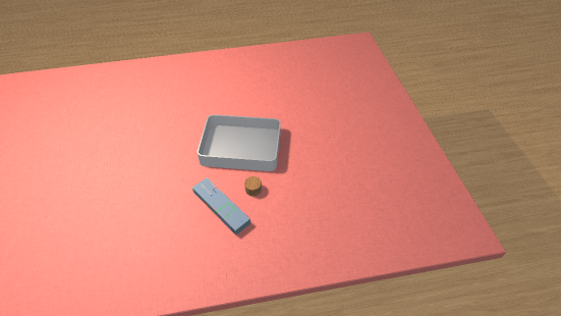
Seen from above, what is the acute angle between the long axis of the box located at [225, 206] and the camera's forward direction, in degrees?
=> 45
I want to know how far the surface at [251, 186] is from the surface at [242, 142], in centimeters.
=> 17.3
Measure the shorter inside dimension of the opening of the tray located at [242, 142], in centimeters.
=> 14.7
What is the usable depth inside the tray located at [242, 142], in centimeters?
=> 3.9
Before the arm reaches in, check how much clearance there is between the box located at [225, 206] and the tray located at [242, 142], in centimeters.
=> 5.2
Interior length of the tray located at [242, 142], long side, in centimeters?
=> 19.9
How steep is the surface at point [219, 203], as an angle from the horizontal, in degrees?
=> 0
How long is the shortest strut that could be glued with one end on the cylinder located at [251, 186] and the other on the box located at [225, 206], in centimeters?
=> 4.9
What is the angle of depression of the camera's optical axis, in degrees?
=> 50
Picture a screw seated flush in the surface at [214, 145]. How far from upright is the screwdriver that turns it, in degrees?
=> 0
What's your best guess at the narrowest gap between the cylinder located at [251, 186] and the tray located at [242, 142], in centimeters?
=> 4.1
